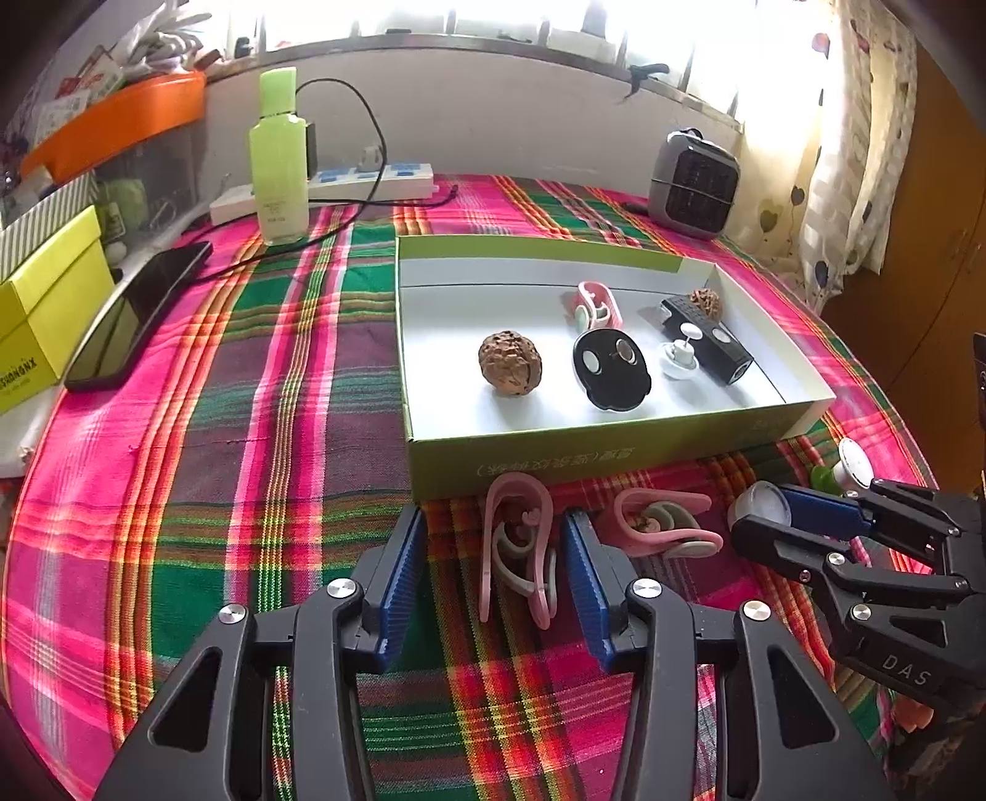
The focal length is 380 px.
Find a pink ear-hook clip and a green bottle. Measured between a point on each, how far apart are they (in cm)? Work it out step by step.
Pink ear-hook clip: at (511, 485), depth ≈ 12.4 cm
Green bottle: at (278, 165), depth ≈ 20.8 cm
Offset across the image ≈ 27.5 cm
Depth offset = 20.8 − 12.4 = 8.4 cm
Total distance = √(offset across the image² + depth offset²) = √(27.5² + 8.4²) = 28.8 cm
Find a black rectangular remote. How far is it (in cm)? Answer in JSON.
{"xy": [720, 354], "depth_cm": 18.9}
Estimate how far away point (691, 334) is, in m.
0.17
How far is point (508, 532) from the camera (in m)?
0.12
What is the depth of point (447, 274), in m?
0.22
